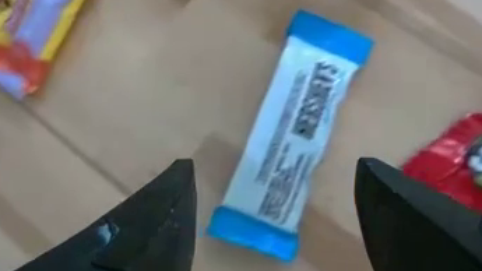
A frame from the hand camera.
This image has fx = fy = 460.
Distance between end-effector fingertips and the blue-and-white bar, in cm? Number only. -> 6.1
